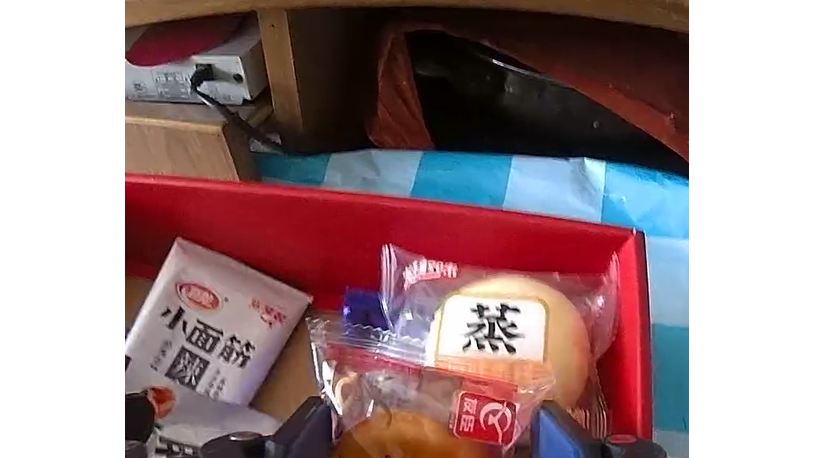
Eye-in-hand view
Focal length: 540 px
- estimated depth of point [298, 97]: 31.8 centimeters.
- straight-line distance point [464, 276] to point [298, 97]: 18.5 centimeters.
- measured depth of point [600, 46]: 31.2 centimeters.
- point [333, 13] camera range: 31.6 centimeters.
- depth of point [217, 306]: 22.8 centimeters.
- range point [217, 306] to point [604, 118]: 26.5 centimeters.
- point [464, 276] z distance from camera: 18.5 centimeters.
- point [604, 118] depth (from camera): 34.0 centimeters.
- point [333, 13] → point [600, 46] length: 16.6 centimeters.
